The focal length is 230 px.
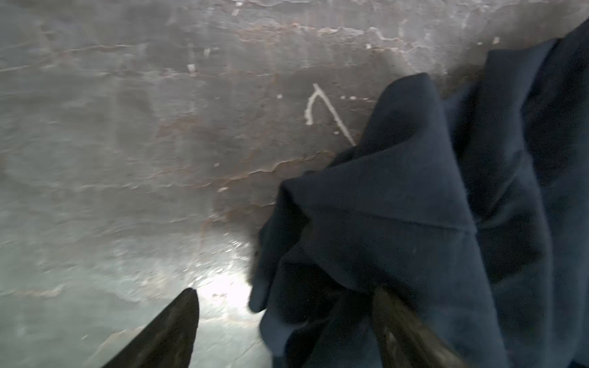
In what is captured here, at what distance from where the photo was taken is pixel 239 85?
13.5cm

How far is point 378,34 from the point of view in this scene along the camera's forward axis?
154 mm

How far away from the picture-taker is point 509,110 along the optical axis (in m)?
0.118

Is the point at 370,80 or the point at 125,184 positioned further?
the point at 370,80

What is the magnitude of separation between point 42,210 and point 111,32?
0.096m

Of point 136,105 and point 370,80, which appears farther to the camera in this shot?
point 370,80

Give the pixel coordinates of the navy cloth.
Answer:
(418, 192)

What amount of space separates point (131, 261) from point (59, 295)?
39mm

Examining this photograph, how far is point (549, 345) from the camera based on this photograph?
0.105m

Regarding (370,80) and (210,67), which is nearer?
(210,67)

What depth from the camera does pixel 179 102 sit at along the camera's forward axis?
128mm

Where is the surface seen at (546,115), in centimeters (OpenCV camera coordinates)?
(14.9, -3.8, 13.8)

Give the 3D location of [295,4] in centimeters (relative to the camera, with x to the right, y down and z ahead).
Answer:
(0.0, -10.6, 13.9)

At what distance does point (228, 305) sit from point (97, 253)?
0.079 metres

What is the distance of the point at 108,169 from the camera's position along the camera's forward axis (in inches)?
4.80

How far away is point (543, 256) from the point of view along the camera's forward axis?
0.342 feet

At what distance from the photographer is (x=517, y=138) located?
0.113 metres
